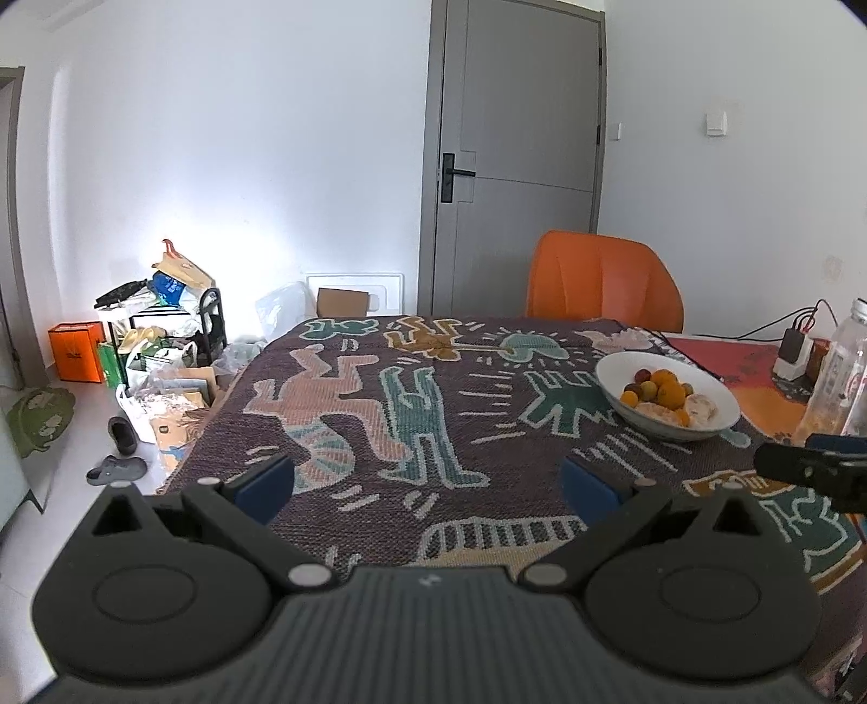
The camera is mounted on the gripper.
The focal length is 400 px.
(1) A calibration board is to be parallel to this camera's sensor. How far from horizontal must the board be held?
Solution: 66°
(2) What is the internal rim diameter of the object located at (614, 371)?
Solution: 18.4 cm
